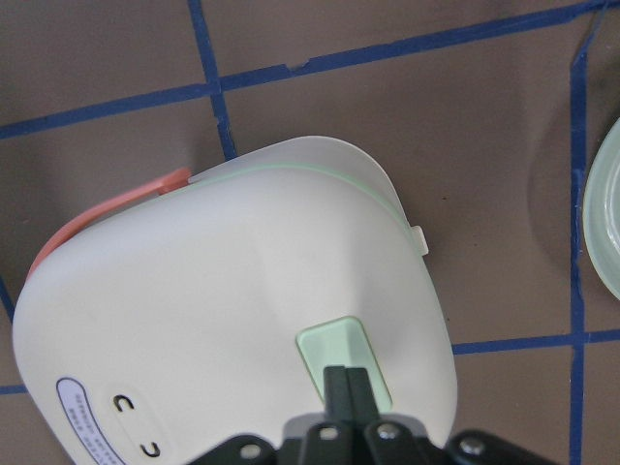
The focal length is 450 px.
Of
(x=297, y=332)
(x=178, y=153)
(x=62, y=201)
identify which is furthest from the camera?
(x=62, y=201)

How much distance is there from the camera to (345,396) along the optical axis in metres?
0.135

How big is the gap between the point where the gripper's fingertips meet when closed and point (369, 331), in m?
0.025

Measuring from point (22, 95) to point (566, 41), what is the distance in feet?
1.271

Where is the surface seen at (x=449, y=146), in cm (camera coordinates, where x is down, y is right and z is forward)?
(-5.8, 9.4, 31.4)

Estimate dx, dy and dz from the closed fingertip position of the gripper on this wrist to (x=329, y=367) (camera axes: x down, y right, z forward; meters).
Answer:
(-0.012, -0.006, -0.003)

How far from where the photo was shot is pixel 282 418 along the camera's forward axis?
178mm

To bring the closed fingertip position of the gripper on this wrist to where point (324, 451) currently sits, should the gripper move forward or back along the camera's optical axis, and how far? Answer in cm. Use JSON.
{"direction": "back", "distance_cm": 5.4}

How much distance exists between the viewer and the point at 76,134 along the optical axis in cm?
34.4

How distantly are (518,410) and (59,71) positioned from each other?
454mm

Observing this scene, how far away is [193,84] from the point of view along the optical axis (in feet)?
1.054

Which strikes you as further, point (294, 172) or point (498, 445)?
point (294, 172)

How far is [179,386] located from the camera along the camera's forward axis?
0.178 m

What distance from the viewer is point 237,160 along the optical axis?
0.971 feet

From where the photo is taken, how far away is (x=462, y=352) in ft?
1.202

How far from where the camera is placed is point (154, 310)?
0.168 meters

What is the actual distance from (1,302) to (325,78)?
0.356 meters

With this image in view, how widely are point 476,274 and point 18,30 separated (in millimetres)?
384

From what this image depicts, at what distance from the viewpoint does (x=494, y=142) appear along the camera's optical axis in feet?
1.017

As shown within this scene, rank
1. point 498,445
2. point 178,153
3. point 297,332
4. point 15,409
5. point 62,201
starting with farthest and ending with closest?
1. point 15,409
2. point 62,201
3. point 178,153
4. point 297,332
5. point 498,445

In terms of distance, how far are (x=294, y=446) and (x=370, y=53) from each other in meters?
0.258

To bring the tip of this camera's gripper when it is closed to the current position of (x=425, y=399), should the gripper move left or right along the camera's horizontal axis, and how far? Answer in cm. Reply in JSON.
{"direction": "right", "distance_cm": 3.3}

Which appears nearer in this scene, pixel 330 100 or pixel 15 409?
pixel 330 100

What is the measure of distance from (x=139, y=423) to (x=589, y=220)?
292mm

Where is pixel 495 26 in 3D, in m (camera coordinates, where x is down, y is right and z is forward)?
(-0.130, 0.115, 0.287)

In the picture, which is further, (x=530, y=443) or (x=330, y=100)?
(x=530, y=443)

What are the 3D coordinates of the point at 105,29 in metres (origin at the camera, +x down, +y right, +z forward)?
(-0.142, -0.149, 0.315)
